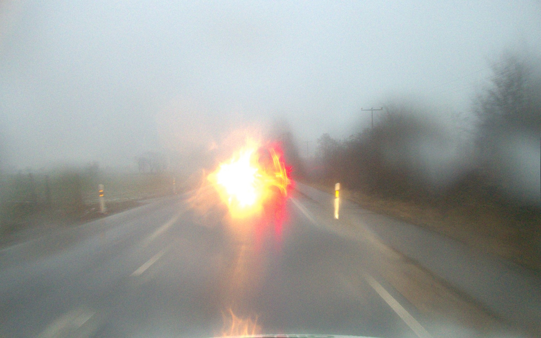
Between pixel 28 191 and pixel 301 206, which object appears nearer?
pixel 301 206

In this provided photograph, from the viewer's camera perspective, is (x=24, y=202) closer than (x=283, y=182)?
No

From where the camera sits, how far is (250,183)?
24.3 meters

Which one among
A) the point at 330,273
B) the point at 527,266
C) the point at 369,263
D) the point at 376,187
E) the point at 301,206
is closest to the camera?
the point at 330,273

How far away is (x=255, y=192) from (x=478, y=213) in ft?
41.7

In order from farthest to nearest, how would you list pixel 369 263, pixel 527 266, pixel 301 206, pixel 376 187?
pixel 376 187
pixel 301 206
pixel 527 266
pixel 369 263

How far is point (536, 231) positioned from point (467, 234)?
1693mm

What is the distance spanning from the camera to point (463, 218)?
14.1 metres

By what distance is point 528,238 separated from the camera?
415 inches

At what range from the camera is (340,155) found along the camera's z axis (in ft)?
118

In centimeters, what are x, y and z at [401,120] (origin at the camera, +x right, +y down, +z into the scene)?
(974, -337, 3507)

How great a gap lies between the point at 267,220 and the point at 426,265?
16.5m

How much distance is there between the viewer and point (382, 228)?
42.7ft

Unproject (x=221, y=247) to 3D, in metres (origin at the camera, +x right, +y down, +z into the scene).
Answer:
(-1.04, 1.48, 8.75)

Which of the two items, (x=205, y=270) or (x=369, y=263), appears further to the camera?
(x=369, y=263)

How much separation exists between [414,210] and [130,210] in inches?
451

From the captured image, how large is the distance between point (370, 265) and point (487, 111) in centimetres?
1414

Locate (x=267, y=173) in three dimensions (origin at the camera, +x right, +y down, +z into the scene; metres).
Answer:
(-0.38, 0.38, 24.28)

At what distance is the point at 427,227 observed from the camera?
544 inches

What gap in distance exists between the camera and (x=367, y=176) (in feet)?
93.3

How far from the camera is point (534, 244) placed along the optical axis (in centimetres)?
1019

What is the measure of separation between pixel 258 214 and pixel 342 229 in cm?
1246

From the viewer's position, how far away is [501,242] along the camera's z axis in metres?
10.6
